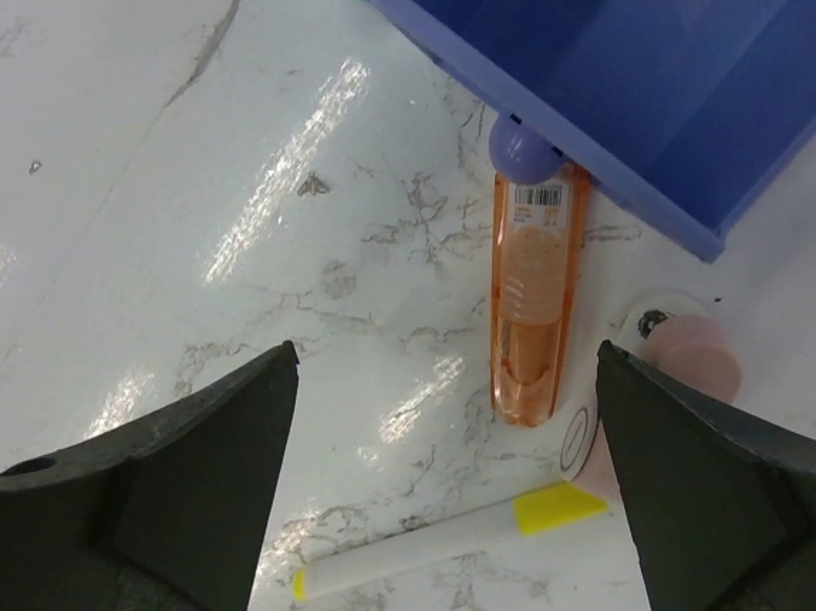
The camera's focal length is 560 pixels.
The lateral offset of the dark blue bin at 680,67 from the gripper fingertips is 6.6 cm right.
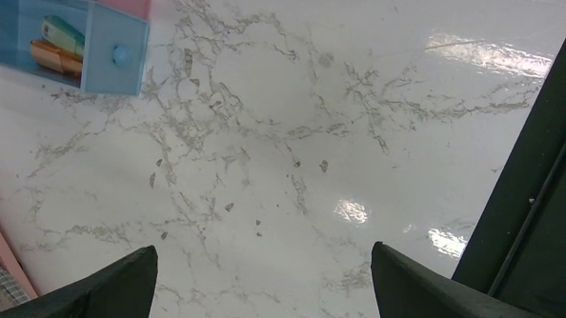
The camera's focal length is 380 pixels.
The lateral offset of the end light blue bin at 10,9 from the gripper fingertips is 27.3 cm left.
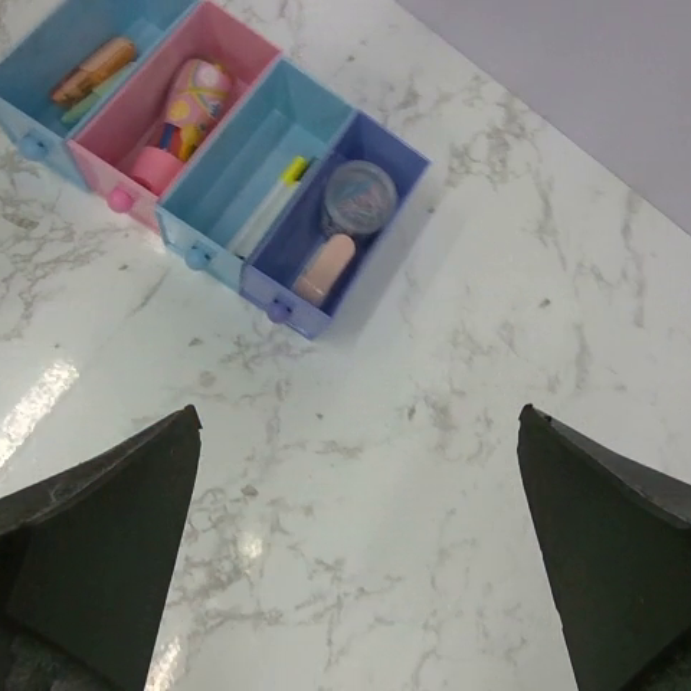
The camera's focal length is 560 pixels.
The lateral offset of the pink stubby cylinder at 202,85 from the gripper fingertips is 12.7 cm left.
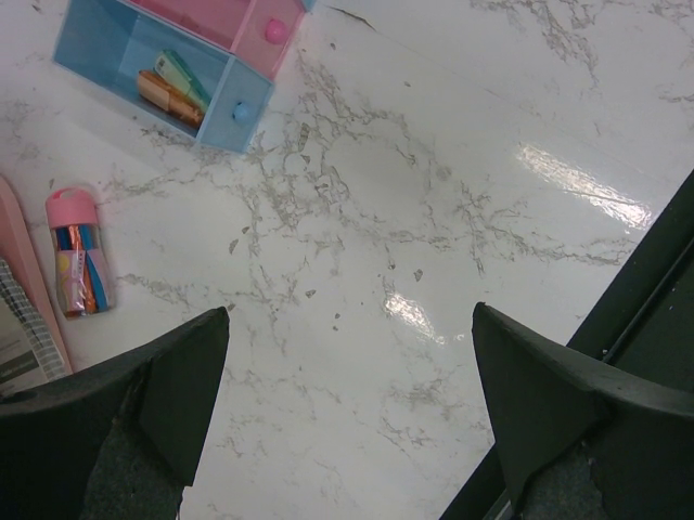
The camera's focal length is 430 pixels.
The lateral offset of the pink bin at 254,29 from the gripper fingertips is 7.7 cm left.
